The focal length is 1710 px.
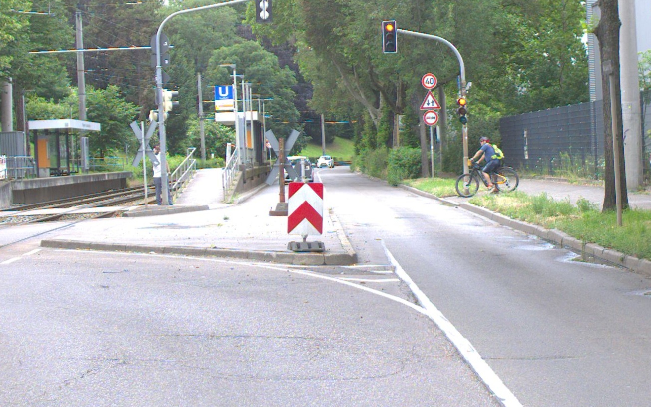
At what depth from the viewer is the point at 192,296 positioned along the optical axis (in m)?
18.5

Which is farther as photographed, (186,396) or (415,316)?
(415,316)

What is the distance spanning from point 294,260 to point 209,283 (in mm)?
3844

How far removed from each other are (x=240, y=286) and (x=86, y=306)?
3100mm

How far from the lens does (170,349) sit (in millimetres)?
13241

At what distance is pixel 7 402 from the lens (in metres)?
10.4

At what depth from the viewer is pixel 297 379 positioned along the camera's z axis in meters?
11.6

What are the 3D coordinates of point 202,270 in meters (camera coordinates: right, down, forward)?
(-1.62, 0.87, 22.51)

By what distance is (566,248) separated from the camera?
92.5 ft

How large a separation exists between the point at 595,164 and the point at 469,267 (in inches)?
1273

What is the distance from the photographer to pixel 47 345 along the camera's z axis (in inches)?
534

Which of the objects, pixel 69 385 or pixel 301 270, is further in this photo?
pixel 301 270

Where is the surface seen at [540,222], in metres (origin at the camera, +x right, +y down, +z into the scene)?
(4.36, 0.39, 34.73)

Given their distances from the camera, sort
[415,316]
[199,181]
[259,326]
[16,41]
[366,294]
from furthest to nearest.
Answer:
[16,41]
[199,181]
[366,294]
[415,316]
[259,326]

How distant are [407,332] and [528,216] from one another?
73.5 ft

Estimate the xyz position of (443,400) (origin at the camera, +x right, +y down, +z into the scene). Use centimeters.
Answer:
(74, 121, 1066)

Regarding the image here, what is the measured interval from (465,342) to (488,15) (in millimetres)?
55944

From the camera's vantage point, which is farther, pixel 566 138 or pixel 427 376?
pixel 566 138

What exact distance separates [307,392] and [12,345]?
3.42 m

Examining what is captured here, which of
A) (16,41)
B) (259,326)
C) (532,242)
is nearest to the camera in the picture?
(259,326)

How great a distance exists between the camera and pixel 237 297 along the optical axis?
60.8 feet

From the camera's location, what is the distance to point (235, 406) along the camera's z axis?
10256 mm

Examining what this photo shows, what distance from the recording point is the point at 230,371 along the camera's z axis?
39.1 ft
